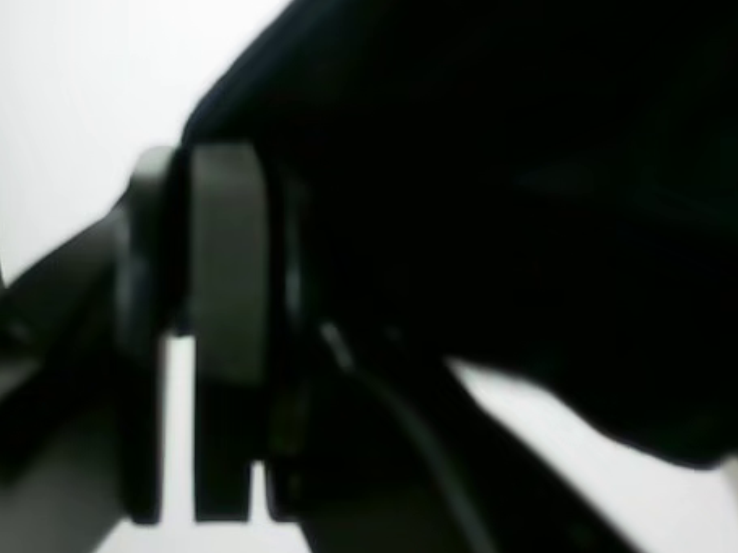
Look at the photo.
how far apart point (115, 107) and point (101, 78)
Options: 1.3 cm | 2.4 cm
2.4 cm
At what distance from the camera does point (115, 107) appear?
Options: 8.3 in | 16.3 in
16.3 in
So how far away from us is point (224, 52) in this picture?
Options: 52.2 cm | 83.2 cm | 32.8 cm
32.8 cm
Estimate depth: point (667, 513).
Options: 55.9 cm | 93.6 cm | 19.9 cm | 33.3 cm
19.9 cm
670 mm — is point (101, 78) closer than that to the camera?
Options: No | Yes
Yes
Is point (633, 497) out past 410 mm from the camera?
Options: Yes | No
No
